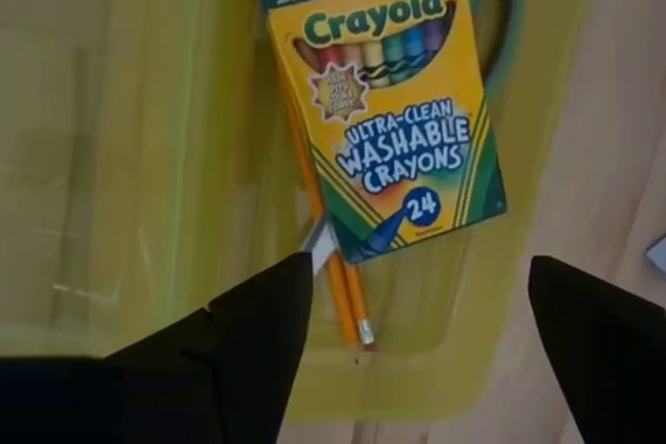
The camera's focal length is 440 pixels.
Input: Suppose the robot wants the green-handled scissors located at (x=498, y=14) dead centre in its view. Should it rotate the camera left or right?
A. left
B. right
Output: B. right
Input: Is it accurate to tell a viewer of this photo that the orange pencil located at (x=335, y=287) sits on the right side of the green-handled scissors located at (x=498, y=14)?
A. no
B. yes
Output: A. no
